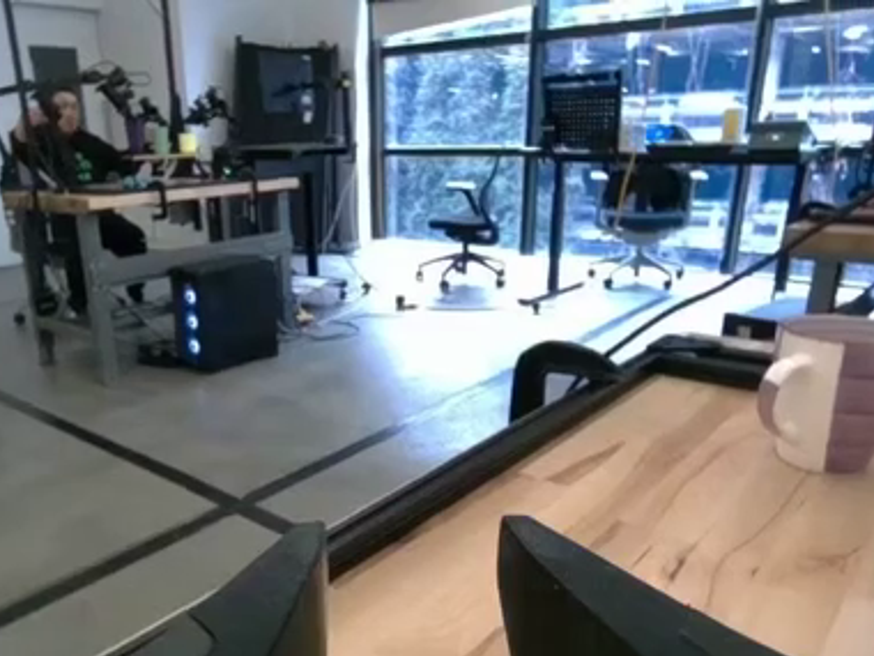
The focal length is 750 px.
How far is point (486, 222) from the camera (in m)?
4.74
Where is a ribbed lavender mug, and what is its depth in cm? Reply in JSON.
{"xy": [836, 380], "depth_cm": 51.2}
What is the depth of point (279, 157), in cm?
356.7
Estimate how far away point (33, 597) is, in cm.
182.8
